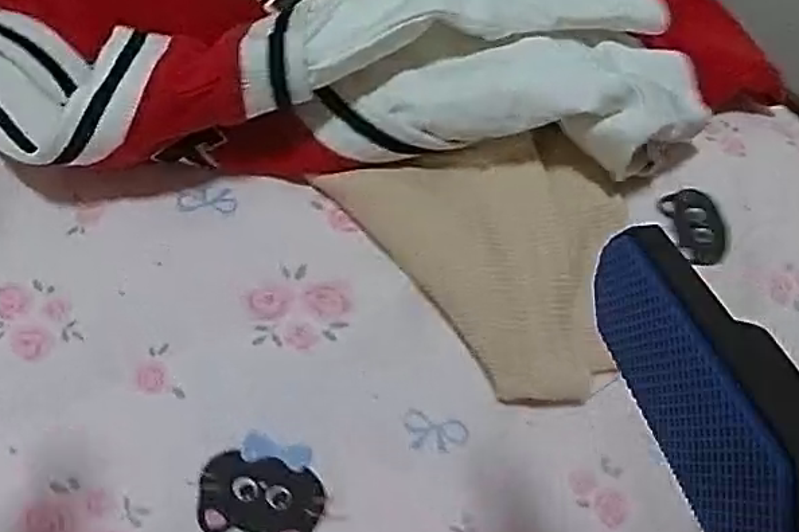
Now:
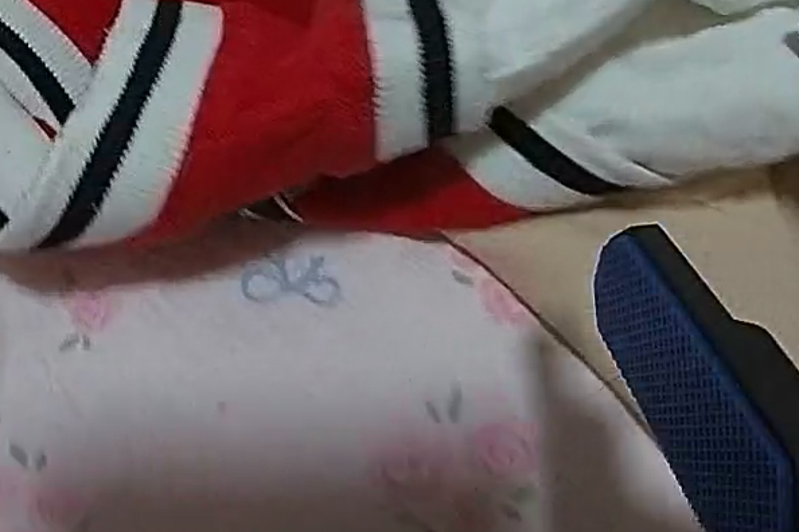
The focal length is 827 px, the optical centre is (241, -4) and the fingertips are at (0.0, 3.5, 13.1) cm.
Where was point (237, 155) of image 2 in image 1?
[165, 111]
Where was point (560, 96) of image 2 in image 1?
[371, 88]
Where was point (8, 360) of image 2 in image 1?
[34, 238]
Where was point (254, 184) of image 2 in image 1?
[175, 128]
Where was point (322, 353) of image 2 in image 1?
[221, 238]
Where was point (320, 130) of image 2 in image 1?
[211, 96]
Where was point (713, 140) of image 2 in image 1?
[471, 116]
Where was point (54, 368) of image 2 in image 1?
[61, 242]
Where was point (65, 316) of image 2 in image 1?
[71, 216]
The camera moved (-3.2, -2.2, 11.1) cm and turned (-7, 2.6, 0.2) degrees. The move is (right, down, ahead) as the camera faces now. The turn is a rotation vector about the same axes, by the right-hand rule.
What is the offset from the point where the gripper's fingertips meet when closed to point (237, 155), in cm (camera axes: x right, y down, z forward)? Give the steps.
Same point in image 1: (165, 111)
Lens distortion: small
With the camera's turn undone = (165, 111) rotated by (7, -2.6, -0.2) degrees = (128, 10)
Parallax in y = 10 − 155 = -145 px
Pixels from centre = 10 − (-4) = 14 px
Depth = (focal length × move down − pixels from centre × move ahead) / parallax = (827 × (-2.2) − 14 × 11.1) / (-145) = (-1819.4 − 155.4) / (-145) = -1974.8 / (-145) = 13.6 cm
Right of the camera = (x − centre x) × depth / focal length = (237 − 241) × 13.6 / 827 = -0.1 cm
Down from the camera = (y − centre y) × depth / focal length = (155 − (-4)) × 13.6 / 827 = 2.6 cm
Offset = (right, down, depth) − fingertips = (-0.1, 2.6, 13.6) − (0.0, 3.5, 13.1) = (-0.1, -0.9, 0.5) cm
Is that point where the fingertips would close? maybe
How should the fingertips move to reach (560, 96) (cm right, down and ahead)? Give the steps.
Same point in image 1: (371, 88)
Lens distortion: large, but it has little effect on this depth
With the camera's turn undone = (371, 88) rotated by (7, -2.6, -0.2) degrees = (332, -14)
Parallax in x = 332 − 560 = -228 px
Pixels from centre = 332 − 241 = 91 px
Depth = (focal length × move right − pixels from centre × move ahead) / parallax = (827 × (-3.2) − 91 × 11.1) / (-228) = (-2646.4 − 1010.1) / (-228) = -3656.5 / (-228) = 16.0 cm
Right of the camera ≈ 6.6 cm
Down from the camera ≈ 2.0 cm
Offset = (right, down, depth) − fingertips = (6.6, 2.0, 16.0) − (0.0, 3.5, 13.1) = (6.6, -1.5, 2.9) cm
Is that point where the fingertips would close? no
